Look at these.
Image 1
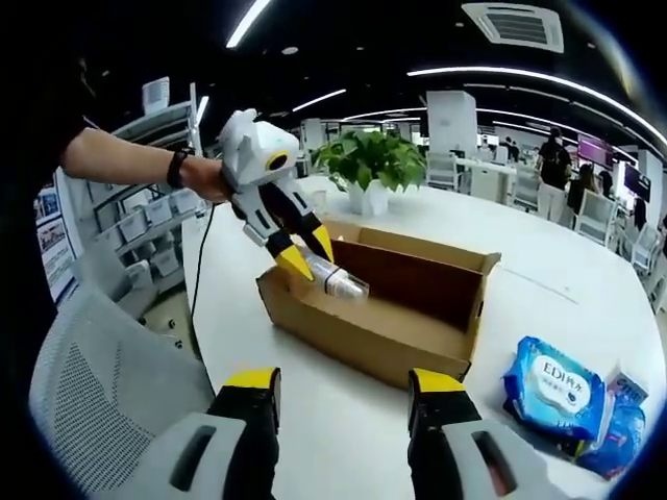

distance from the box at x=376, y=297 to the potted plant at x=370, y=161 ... 44.7 cm
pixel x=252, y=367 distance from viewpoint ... 27.0 cm
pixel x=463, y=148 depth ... 410.9 cm
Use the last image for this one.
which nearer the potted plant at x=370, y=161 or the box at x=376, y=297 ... the box
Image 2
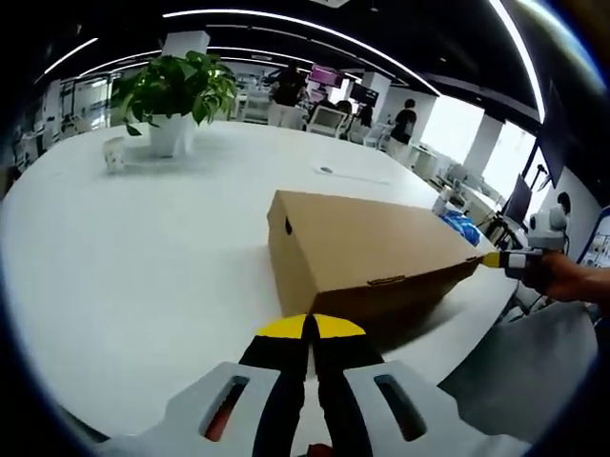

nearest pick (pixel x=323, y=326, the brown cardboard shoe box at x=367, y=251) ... pixel x=323, y=326
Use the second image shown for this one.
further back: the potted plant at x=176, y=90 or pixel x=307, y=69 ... pixel x=307, y=69
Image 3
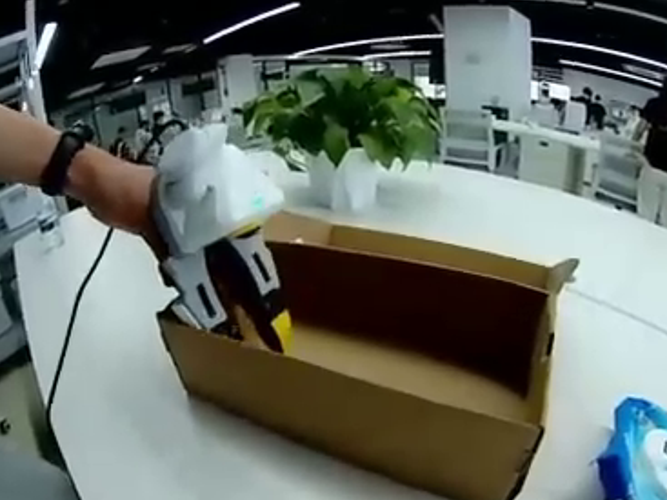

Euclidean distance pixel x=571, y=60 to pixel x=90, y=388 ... 659.1 cm
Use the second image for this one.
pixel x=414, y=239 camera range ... 20.4 cm
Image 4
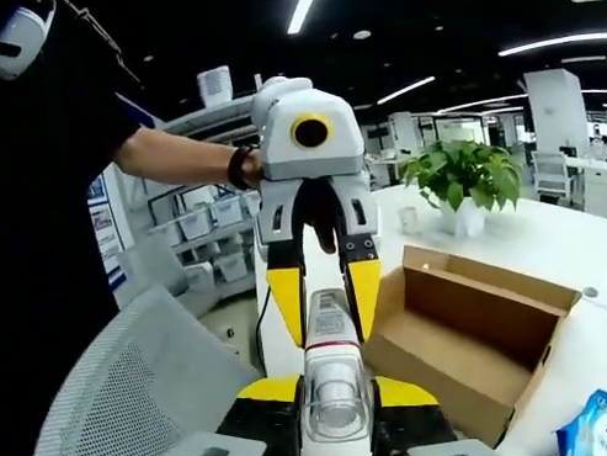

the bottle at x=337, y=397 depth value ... 8.0 cm
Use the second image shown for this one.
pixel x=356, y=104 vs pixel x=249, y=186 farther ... pixel x=356, y=104
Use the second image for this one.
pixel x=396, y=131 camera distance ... 318.9 cm
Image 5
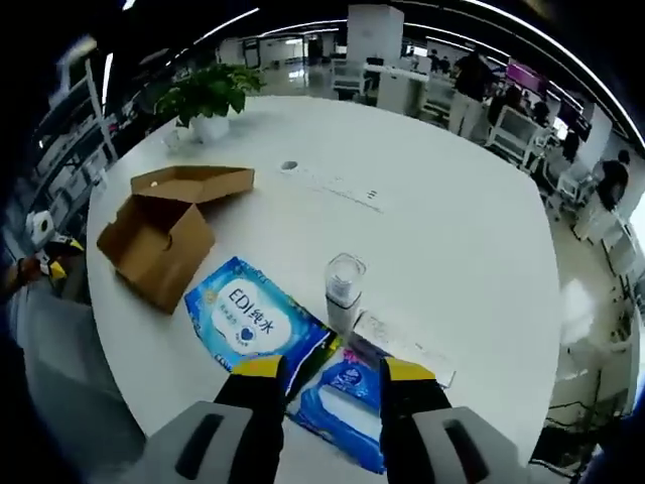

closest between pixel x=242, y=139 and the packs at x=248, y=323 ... the packs at x=248, y=323
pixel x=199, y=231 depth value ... 29.5 cm
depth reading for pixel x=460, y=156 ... 52.9 cm
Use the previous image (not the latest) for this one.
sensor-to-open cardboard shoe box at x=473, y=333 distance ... 31.2 cm
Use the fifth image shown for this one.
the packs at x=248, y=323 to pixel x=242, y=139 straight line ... 62.3 cm
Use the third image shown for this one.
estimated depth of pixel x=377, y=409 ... 20.8 cm
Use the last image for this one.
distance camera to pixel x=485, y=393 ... 19.0 cm
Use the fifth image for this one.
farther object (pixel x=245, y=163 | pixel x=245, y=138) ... pixel x=245, y=138
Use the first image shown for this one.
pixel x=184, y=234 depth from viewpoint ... 87.0 cm
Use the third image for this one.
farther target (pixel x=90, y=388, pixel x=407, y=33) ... pixel x=407, y=33
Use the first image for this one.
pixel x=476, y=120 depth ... 380.1 cm
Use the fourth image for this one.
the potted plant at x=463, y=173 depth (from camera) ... 59.7 cm
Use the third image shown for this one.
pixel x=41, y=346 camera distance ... 41.6 cm
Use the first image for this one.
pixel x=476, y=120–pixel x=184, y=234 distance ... 610.7 cm
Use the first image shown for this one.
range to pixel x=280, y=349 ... 29.7 cm
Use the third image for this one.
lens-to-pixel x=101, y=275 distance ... 61.2 cm
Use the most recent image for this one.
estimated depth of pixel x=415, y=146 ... 53.8 cm
